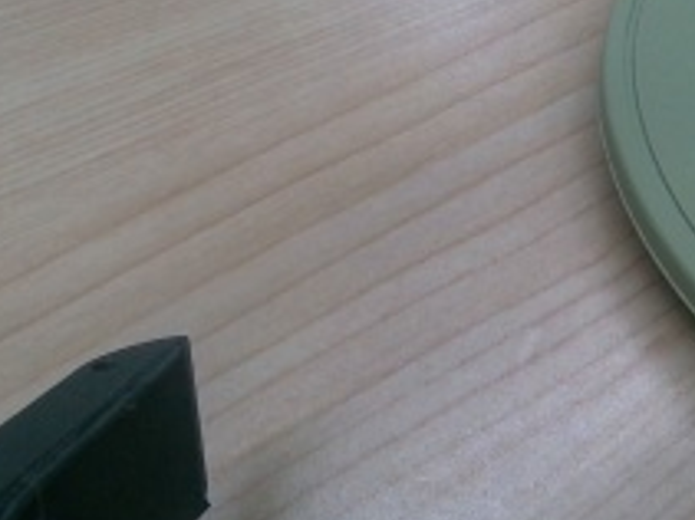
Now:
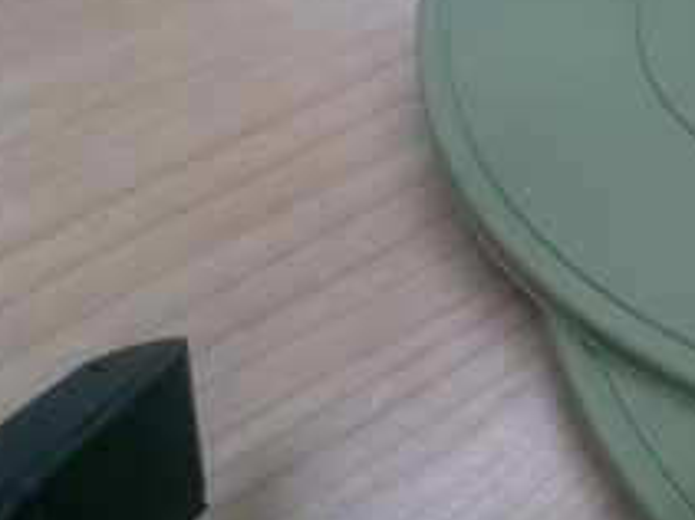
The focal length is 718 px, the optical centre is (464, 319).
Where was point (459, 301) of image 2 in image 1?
[598, 256]
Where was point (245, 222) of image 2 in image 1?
[385, 177]
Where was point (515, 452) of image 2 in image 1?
[661, 400]
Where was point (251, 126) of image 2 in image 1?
[384, 86]
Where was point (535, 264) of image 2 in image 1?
[685, 221]
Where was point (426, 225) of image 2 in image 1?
[561, 184]
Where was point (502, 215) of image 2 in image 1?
[650, 173]
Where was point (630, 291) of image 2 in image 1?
out of view
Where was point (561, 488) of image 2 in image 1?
out of view
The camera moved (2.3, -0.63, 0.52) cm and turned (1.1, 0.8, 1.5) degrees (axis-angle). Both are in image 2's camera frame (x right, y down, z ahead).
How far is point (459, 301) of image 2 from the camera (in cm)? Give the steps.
Match in image 1: (598, 256)
Lens distortion: small
Without the rotation = (598, 256) rotated by (-1.1, -0.8, -1.5) degrees = (586, 267)
Parallax in x = 586 - 459 = 127 px
Pixels from centre = 586 - 464 = 122 px
Depth = (focal length * move right - pixels from centre * move ahead) / parallax = (718 * 2.3 - 122 * 0.52) / 127 = (1651.4 - 63.44) / 127 = 1587.96 / 127 = 12.5 cm
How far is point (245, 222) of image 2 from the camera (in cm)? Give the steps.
Match in image 1: (385, 177)
Lens distortion: small
Without the rotation = (385, 177) rotated by (-1.1, -0.8, -1.5) degrees = (372, 193)
Parallax in x = 372 - 245 = 127 px
Pixels from centre = 372 - 464 = -92 px
Depth = (focal length * move right - pixels from centre * move ahead) / parallax = (718 * 2.3 - (-92) * 0.52) / 127 = (1651.4 - (-47.84)) / 127 = 1699.24 / 127 = 13.4 cm
